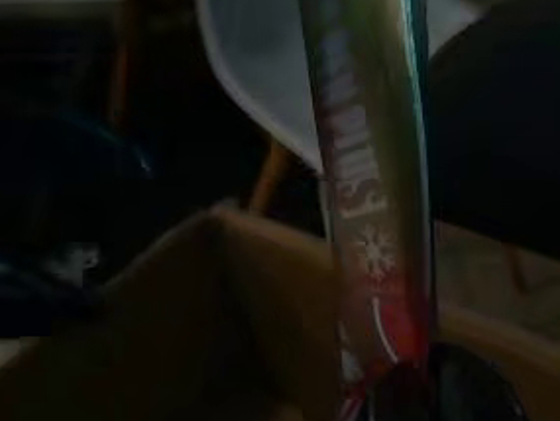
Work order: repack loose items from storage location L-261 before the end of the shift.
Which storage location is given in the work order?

L-261

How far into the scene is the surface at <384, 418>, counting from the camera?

8.3 centimetres.

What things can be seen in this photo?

A shiny printed package, an open box, and a pale chair

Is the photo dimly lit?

Yes, the photo is quite dark.

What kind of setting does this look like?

It looks like a dim indoor space with furniture in the background.

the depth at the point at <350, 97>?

12.1 centimetres.

